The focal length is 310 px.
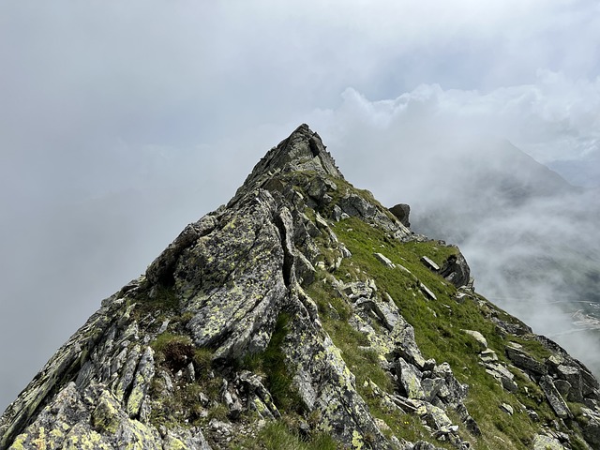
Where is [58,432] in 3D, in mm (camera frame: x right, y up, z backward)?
(-5444, -4683, -7059)

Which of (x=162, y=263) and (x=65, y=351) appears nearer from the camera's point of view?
(x=162, y=263)

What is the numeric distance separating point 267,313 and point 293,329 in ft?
4.51

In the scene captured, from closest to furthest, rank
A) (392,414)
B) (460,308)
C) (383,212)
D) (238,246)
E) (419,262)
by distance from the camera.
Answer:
(392,414)
(238,246)
(460,308)
(419,262)
(383,212)

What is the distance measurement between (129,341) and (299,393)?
22.6 ft

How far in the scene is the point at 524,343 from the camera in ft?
111

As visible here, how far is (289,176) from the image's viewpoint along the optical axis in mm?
62969

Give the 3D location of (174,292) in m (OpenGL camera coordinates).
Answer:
(-6.12, -3.28, -15.31)

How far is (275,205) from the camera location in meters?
22.4

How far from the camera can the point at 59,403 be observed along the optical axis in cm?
763

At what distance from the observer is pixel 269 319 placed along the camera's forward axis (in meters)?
14.1

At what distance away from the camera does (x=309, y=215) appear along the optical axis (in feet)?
144

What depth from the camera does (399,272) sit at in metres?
38.0

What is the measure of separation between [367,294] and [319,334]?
1408 cm

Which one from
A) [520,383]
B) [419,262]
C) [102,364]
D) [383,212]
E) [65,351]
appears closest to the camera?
[102,364]

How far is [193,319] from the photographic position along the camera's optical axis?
529 inches

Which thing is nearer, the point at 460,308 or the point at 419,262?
the point at 460,308

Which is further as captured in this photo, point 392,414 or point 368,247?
point 368,247

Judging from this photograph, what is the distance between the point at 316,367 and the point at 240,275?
5825 millimetres

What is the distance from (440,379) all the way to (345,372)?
30.5 ft

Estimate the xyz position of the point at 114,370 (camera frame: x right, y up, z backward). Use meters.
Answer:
(-6.45, -5.08, -10.90)

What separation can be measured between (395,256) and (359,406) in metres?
34.8

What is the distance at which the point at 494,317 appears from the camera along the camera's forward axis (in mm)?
42000
